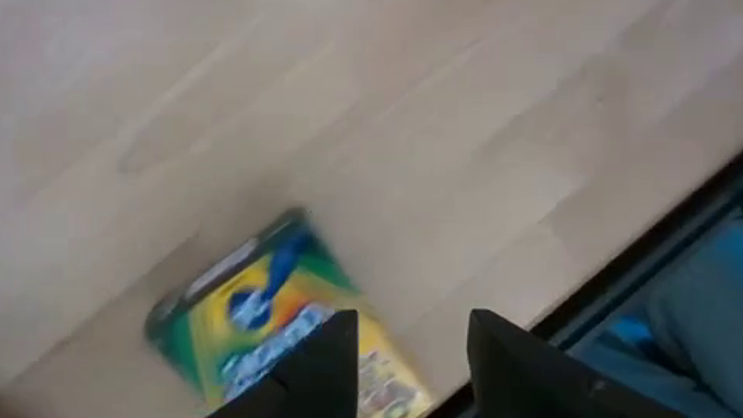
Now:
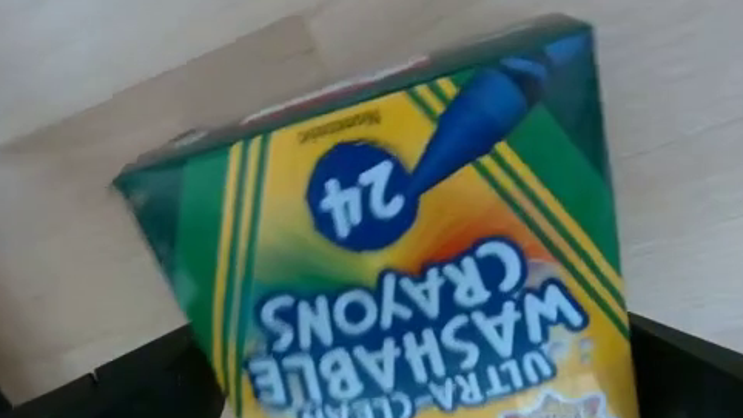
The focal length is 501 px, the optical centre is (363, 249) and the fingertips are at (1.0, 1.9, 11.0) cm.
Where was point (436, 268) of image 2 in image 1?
[288, 325]
